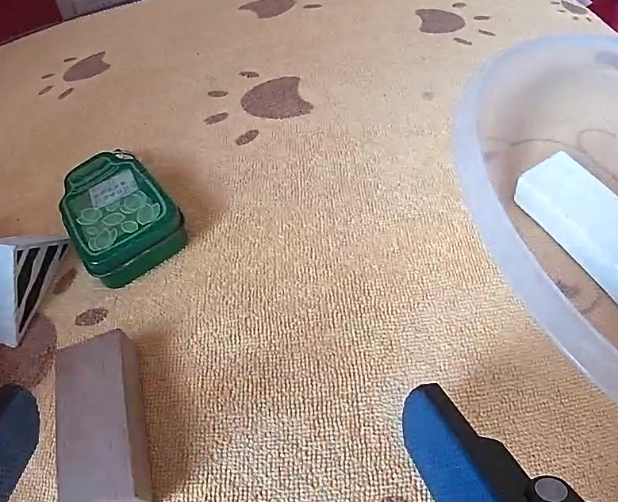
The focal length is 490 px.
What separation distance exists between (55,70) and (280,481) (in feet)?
1.14

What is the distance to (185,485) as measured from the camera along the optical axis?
0.435ft

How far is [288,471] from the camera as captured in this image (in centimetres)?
13.4

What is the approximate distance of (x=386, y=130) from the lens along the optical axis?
23.1cm

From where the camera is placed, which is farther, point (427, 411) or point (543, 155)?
point (543, 155)

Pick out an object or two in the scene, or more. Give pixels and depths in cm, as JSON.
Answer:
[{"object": "wooden block", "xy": [98, 423], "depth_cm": 13.2}]

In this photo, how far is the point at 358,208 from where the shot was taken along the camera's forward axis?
20.0 centimetres

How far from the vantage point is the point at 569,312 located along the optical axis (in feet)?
0.39

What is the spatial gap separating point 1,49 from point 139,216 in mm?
381

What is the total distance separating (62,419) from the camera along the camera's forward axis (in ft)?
0.44

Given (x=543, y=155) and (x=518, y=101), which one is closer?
(x=543, y=155)

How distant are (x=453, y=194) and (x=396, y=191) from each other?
2.5cm

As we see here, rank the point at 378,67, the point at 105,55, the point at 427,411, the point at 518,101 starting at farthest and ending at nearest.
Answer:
the point at 105,55, the point at 378,67, the point at 518,101, the point at 427,411

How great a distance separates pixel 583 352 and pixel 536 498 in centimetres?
5.4

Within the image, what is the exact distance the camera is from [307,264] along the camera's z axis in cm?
18.4

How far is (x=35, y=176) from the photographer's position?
240 millimetres

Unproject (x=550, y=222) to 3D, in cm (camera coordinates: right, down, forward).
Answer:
(9.6, -1.1, 17.6)

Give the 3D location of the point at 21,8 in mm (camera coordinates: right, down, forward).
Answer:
(-733, -658, 1018)
